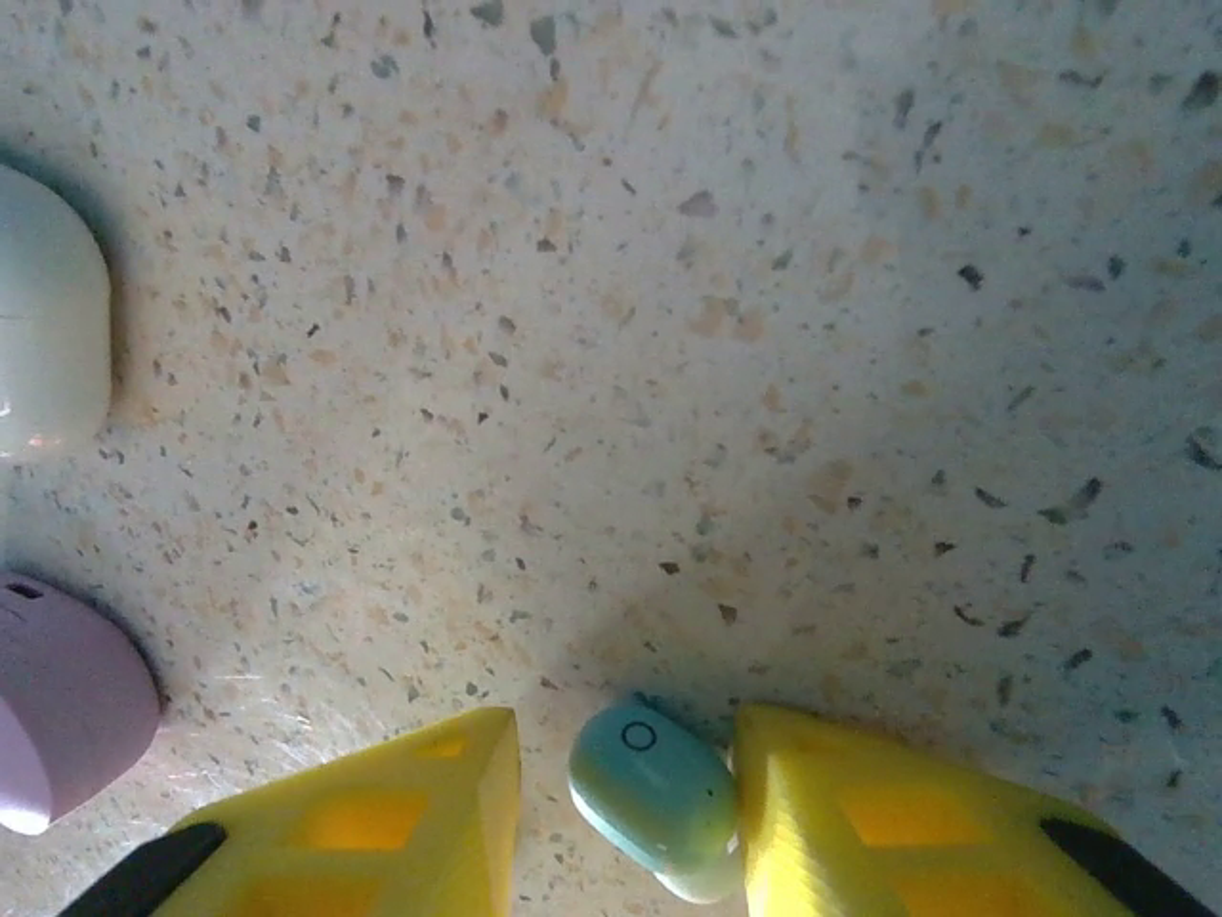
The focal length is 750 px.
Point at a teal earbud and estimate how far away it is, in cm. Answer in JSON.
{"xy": [653, 793], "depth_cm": 8.5}
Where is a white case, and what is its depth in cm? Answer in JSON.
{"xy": [48, 316], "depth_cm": 10.1}
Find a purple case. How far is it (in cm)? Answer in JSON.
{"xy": [67, 696], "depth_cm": 13.0}
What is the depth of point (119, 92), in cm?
9.9
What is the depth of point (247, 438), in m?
0.112
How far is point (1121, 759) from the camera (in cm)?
7.3
